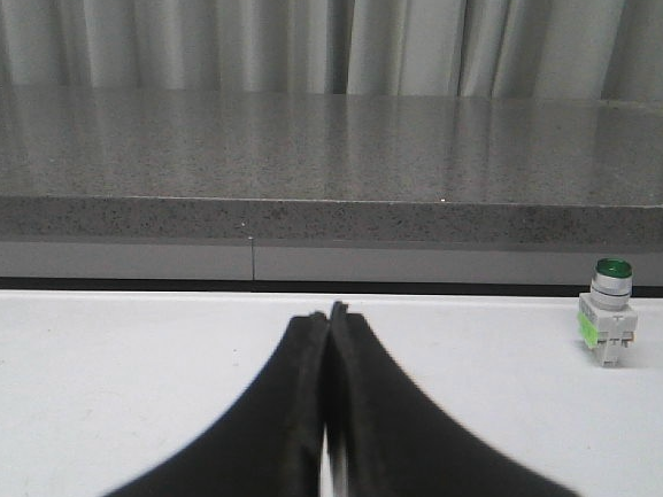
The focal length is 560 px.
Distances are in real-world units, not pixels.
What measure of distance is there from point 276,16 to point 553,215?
0.735 meters

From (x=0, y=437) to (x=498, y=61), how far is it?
1.001 metres

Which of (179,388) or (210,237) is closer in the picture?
(179,388)

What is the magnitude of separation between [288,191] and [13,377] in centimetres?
26.8

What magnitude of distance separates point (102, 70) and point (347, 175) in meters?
0.714

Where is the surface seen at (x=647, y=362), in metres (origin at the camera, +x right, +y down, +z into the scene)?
(0.250, 0.089, 0.457)

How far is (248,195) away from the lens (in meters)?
0.514

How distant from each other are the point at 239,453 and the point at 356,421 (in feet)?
0.057

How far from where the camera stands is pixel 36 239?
0.524 meters

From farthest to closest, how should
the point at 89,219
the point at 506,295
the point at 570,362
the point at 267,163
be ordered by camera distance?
the point at 267,163 > the point at 506,295 > the point at 89,219 > the point at 570,362

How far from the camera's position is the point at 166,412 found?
39.0 cm

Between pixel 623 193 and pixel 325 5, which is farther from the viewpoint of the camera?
pixel 325 5

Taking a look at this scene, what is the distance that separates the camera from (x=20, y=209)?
0.503 metres

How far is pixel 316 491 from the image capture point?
7.5 centimetres

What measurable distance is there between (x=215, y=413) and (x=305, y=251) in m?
0.192

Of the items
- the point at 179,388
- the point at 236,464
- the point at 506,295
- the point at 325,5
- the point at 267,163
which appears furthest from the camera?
the point at 325,5

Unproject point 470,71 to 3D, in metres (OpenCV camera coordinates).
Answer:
(0.266, -0.338, 1.069)

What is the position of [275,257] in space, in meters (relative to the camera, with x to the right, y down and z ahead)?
(-0.054, 0.009, 0.542)

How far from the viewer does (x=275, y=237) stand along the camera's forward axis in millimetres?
521

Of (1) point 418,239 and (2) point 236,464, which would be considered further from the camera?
(1) point 418,239

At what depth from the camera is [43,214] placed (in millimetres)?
506

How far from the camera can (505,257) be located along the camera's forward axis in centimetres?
54.2

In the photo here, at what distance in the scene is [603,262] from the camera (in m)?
0.437
